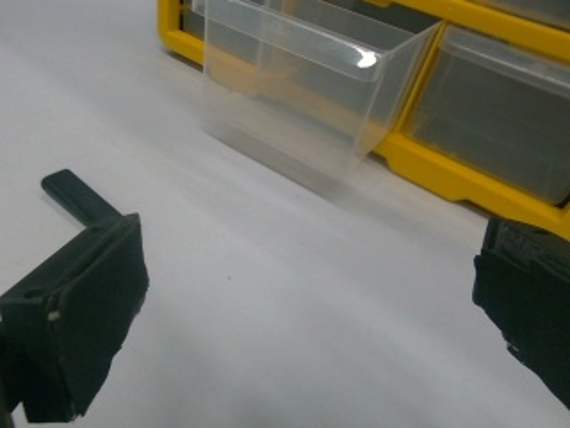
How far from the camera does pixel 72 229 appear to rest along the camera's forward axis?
0.198 m

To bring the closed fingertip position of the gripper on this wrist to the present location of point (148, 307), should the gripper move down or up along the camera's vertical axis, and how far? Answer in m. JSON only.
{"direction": "down", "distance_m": 0.036}

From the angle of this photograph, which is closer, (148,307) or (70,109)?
(148,307)

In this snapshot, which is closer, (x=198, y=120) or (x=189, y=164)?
(x=189, y=164)

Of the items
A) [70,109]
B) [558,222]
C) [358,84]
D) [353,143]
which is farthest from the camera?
[70,109]

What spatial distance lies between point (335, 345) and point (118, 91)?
0.263m

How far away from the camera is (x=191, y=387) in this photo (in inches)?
5.95

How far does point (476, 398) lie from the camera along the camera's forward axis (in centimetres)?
17.3

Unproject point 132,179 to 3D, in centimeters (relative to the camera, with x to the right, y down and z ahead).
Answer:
(-9.4, -2.2, 23.6)

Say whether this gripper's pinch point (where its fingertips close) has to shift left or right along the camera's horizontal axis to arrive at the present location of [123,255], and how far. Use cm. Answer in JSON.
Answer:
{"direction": "left", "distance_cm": 3.5}

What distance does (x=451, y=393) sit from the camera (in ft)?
0.567

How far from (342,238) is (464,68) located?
0.441 feet

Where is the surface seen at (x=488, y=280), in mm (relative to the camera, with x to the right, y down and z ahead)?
(45, 15, 87)

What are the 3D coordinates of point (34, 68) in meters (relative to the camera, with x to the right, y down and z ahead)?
(-0.210, -0.122, 0.315)

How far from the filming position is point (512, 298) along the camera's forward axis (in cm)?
8.1

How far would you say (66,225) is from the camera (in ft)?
0.650

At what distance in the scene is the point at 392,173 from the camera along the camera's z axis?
0.988 feet

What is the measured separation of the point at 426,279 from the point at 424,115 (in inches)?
4.85

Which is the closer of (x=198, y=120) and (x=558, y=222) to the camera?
(x=558, y=222)

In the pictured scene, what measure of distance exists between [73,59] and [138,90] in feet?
0.255

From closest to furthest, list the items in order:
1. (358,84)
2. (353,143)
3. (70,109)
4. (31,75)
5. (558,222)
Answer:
(358,84) < (353,143) < (558,222) < (70,109) < (31,75)

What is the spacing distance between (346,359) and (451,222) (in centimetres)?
14.0

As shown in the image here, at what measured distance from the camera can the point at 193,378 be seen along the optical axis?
0.505 feet

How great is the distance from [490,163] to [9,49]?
0.407m

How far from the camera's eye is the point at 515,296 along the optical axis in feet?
0.261

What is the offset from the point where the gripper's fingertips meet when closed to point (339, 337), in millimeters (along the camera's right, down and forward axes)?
(21, 52, 70)

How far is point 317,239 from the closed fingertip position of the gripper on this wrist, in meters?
0.118
